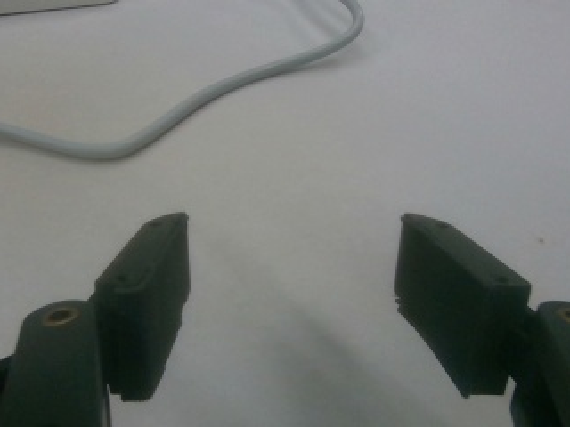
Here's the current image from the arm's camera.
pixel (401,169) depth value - 20.7 cm
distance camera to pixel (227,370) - 13.9 cm
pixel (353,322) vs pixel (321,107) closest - pixel (353,322)
